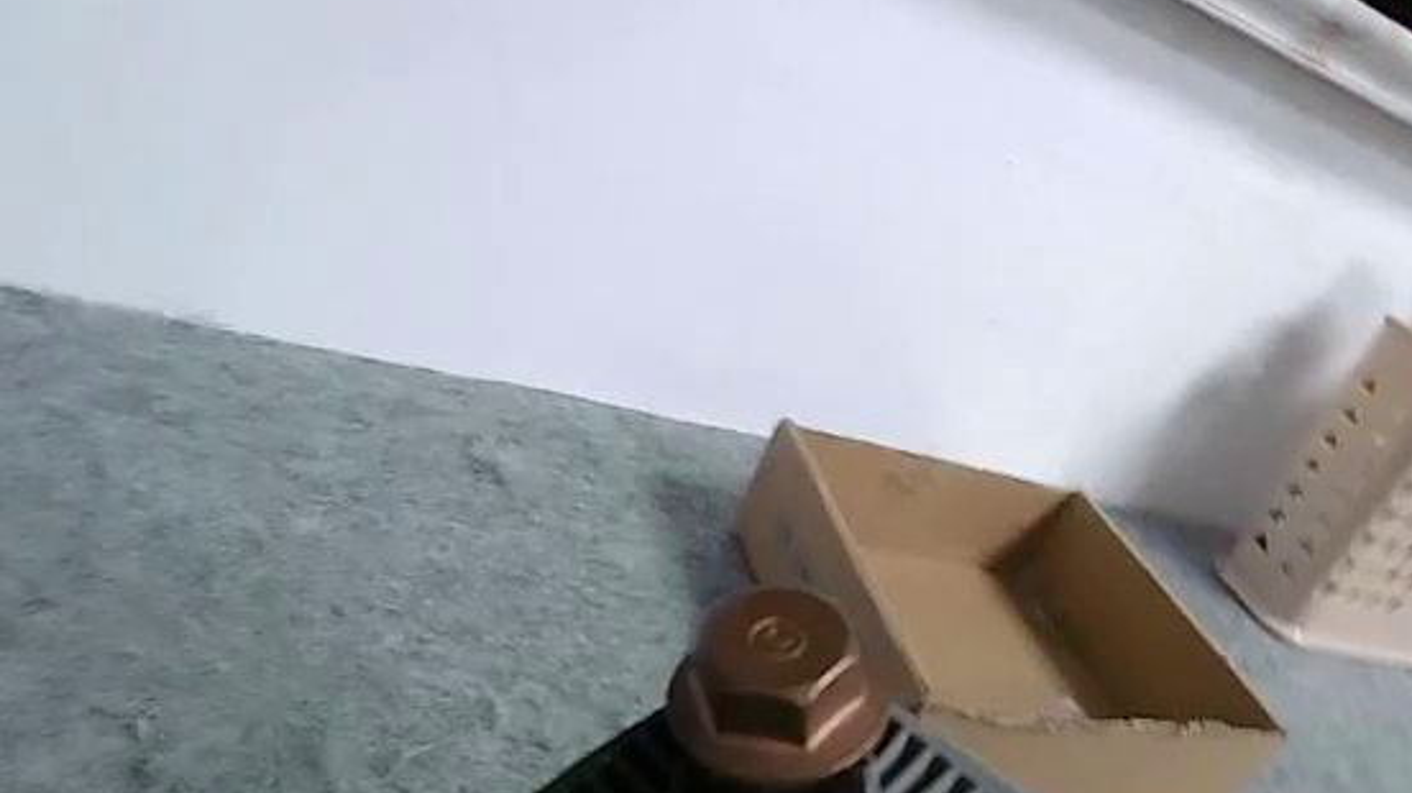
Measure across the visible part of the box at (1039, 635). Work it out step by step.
Real size ≈ 21.6 cm
Edge pixels: (772, 435), (1239, 785)
Size in pixels = √((1239 - 772)² + (785 - 435)²) = 584 px
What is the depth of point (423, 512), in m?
0.381
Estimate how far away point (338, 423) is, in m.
0.399
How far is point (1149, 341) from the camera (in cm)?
62.5
